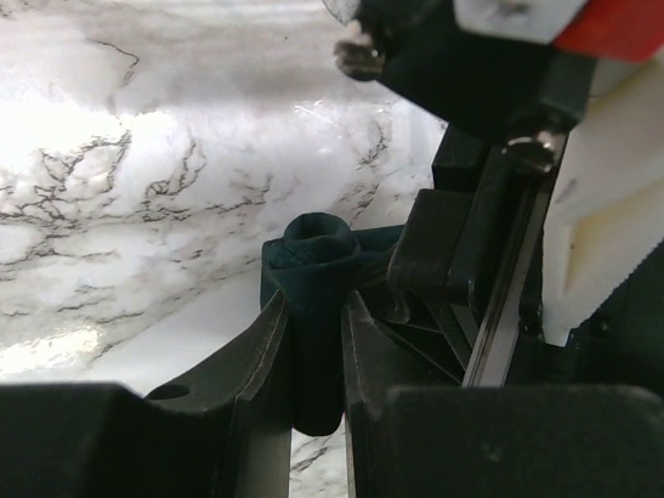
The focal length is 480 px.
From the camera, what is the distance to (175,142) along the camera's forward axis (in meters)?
0.18

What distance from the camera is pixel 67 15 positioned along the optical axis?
0.537 feet

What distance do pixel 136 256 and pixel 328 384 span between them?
9.9cm

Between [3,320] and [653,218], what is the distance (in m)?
0.20

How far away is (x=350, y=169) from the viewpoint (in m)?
0.20

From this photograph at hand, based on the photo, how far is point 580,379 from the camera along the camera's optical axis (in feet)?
0.28

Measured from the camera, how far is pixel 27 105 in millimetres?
165

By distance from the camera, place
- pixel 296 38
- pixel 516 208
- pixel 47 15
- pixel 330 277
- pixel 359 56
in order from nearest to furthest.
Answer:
pixel 359 56 < pixel 516 208 < pixel 330 277 < pixel 47 15 < pixel 296 38

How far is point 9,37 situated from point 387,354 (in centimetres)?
16.5

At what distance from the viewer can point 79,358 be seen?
0.18m

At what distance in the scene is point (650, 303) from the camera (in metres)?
0.09

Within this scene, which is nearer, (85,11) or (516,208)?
(516,208)

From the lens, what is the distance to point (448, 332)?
97mm

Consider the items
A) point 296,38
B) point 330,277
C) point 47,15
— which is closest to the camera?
point 330,277

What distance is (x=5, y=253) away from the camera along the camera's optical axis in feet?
0.56

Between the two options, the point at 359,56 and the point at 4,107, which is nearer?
the point at 359,56

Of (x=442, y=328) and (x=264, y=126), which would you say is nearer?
(x=442, y=328)

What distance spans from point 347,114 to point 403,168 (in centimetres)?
3.5

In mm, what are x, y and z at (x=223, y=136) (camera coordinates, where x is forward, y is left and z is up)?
(186, 42, 44)

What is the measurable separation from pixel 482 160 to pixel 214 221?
123mm

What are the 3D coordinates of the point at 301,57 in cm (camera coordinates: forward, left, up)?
(19.0, 1.2, 7.7)

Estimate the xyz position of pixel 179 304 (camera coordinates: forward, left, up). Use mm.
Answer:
(192, 61, -22)
